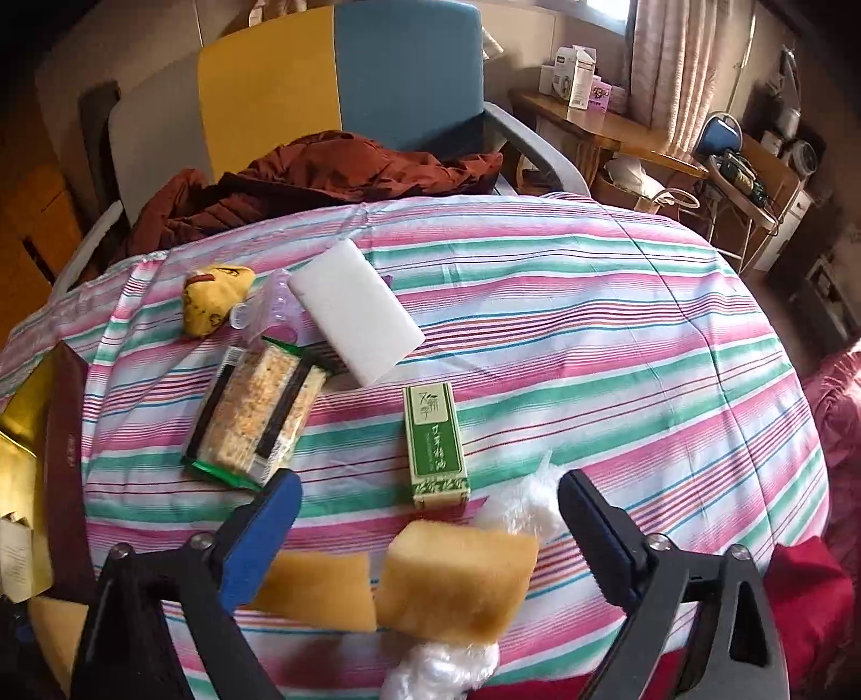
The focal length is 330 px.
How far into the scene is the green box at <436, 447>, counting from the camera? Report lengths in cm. 18.3 cm.
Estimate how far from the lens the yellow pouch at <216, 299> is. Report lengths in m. 0.233 m.
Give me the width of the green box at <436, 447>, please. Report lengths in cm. 3.1 cm.
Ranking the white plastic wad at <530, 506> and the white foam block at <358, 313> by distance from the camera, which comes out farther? The white foam block.
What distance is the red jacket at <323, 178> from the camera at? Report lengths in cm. 41.2 cm.
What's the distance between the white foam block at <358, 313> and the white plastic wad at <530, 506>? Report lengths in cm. 16.4 cm.
